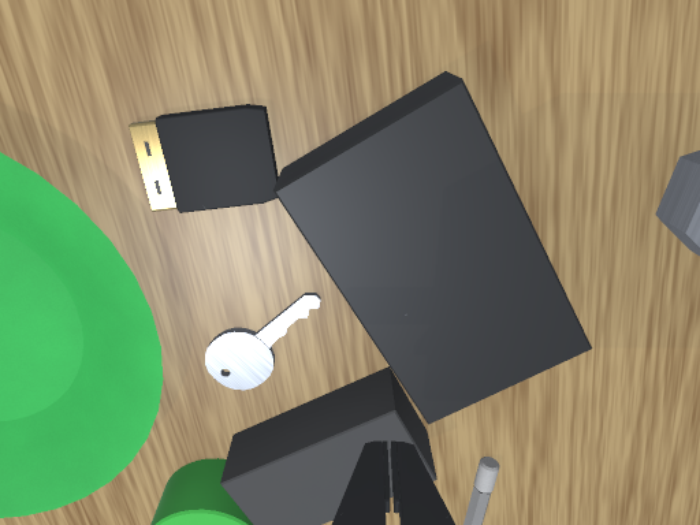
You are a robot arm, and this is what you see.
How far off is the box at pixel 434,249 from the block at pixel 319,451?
I get 9.3 cm.
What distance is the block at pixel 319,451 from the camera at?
Its depth is about 21.2 cm.
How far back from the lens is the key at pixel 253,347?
The key at pixel 253,347 sits about 22.4 cm away.
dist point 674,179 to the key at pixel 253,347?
Best guess: 17.1 cm.
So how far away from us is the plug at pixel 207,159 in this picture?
The camera is 18.9 cm from the plug at pixel 207,159.
